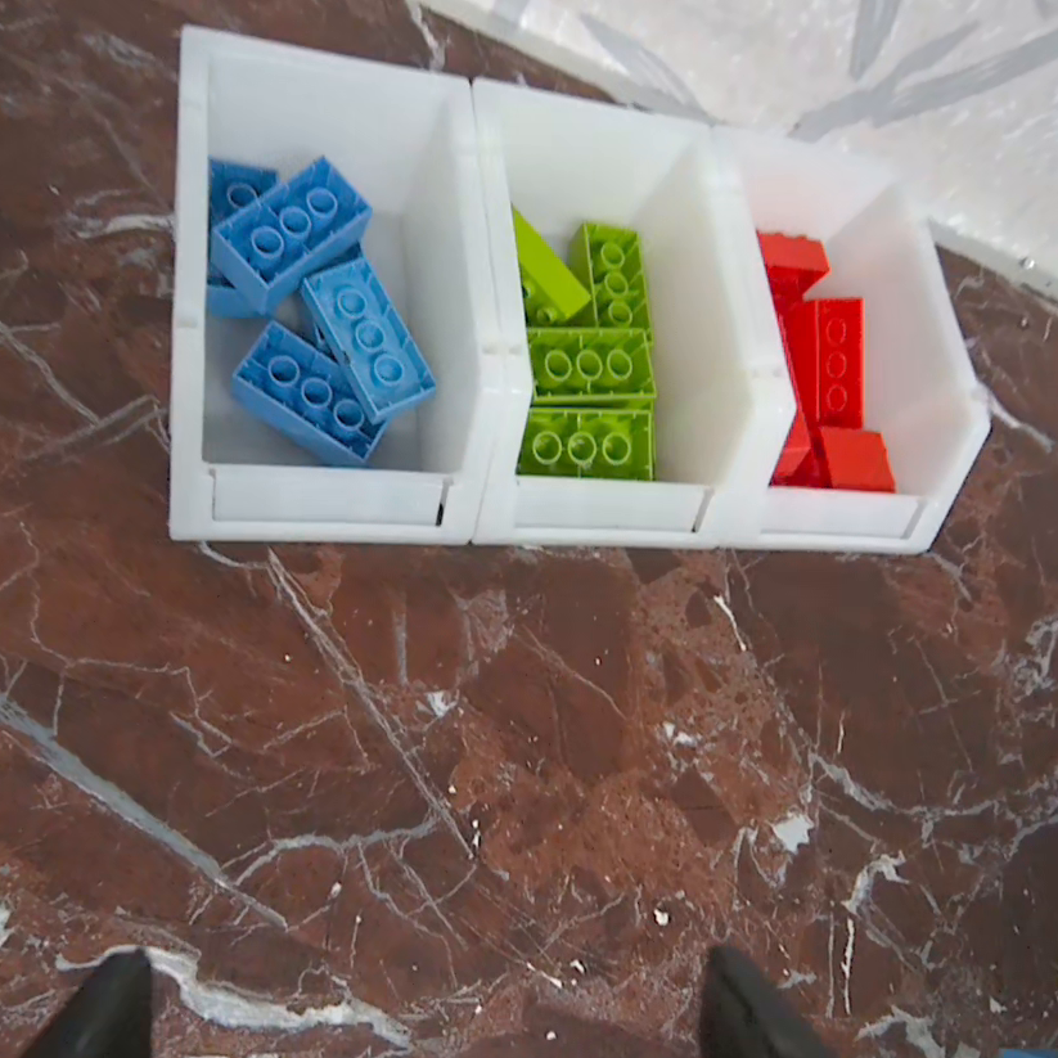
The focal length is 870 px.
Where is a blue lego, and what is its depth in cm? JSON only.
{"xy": [295, 394], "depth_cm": 37.2}
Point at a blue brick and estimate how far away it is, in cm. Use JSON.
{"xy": [304, 228], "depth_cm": 36.8}
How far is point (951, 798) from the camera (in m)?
0.421
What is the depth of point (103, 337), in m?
0.371
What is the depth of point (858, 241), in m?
0.461
